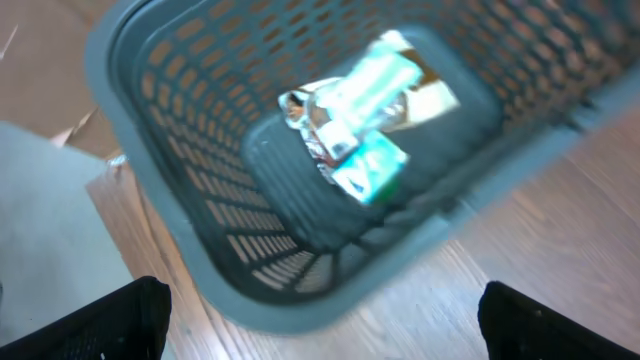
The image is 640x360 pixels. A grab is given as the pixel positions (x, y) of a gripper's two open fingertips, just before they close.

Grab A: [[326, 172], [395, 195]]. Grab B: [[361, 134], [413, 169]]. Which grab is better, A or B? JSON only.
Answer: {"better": "B", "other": "blocked"}

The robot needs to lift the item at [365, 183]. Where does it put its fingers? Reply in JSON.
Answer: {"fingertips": [[351, 147], [395, 190]]}

